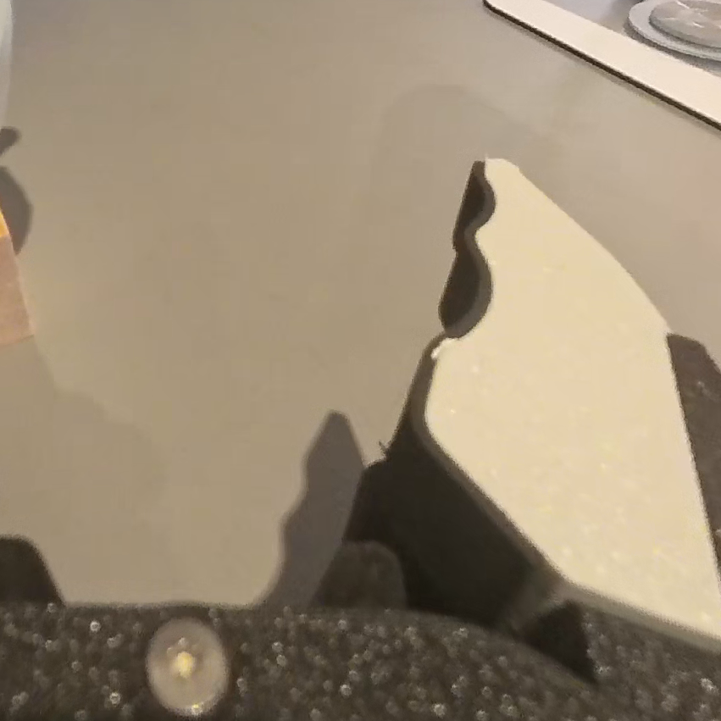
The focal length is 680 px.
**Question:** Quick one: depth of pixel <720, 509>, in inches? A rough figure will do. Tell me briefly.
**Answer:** From where the picture was taken, pixel <720, 509> is about 3 inches away.

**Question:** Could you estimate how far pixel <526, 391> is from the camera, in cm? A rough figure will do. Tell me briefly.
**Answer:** In this image, the depth of pixel <526, 391> is roughly 9 centimetres.

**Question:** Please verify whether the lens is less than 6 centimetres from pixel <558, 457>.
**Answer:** No

